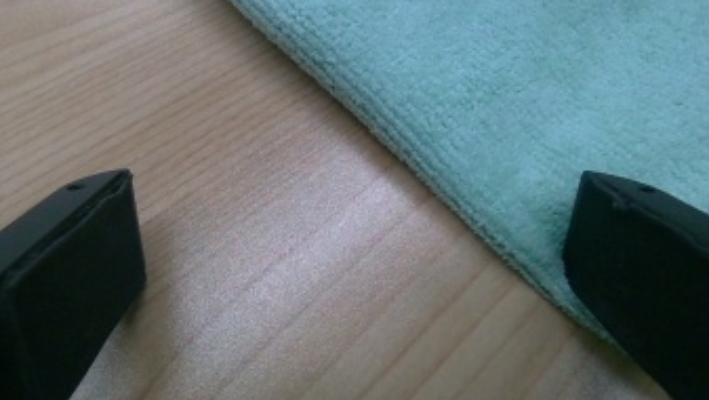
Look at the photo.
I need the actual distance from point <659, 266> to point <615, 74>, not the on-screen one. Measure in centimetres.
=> 6.0 cm
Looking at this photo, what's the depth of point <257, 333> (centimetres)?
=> 9.1 cm
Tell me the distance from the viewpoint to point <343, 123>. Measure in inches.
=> 4.4 in
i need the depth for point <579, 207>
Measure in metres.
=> 0.088 m
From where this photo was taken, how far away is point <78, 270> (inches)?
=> 2.6 in
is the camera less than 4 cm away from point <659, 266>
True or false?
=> false
